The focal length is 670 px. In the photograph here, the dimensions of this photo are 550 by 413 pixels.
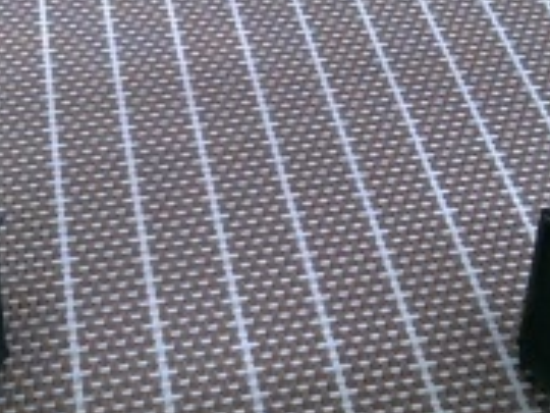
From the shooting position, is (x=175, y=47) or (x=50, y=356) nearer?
(x=50, y=356)

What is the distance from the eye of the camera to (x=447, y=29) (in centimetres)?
13.6

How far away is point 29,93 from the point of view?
120 millimetres

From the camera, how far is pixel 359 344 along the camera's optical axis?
10.3cm

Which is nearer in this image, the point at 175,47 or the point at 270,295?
the point at 270,295

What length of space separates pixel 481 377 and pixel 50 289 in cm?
6.7

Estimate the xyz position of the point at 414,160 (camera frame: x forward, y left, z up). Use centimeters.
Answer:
(12.0, -2.4, 0.8)

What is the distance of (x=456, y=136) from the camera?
124 millimetres

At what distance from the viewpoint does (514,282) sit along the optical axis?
11.0 cm

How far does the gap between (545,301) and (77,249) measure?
69 mm

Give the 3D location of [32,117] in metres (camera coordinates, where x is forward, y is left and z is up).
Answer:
(0.118, 0.045, 0.016)

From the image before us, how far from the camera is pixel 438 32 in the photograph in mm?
136

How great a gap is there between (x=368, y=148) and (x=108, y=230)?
48 millimetres

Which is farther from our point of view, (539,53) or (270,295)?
(539,53)

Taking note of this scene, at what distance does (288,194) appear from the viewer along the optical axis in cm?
11.5

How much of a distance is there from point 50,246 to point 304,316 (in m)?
0.043

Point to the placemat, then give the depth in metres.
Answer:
(245, 148), 0.118 metres

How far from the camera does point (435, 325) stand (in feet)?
0.346
